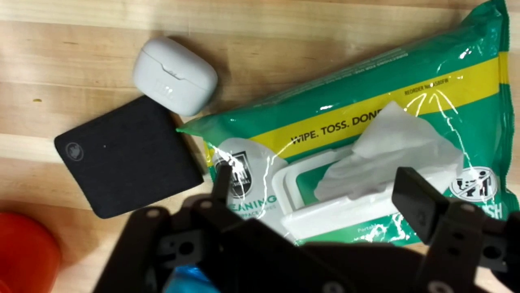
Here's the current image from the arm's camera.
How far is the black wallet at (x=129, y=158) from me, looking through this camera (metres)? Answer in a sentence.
Measured from the camera, the black wallet at (x=129, y=158) is 0.27 metres away.

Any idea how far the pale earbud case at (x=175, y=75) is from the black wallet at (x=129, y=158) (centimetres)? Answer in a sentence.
The pale earbud case at (x=175, y=75) and the black wallet at (x=129, y=158) sit about 9 centimetres from each other.

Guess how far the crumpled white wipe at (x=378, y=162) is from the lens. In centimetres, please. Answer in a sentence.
The crumpled white wipe at (x=378, y=162) has a depth from the camera of 18 centimetres.

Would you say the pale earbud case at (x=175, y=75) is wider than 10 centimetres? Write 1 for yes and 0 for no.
0

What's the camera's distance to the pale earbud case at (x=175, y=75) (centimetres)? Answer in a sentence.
The distance between the lens and the pale earbud case at (x=175, y=75) is 22 centimetres.

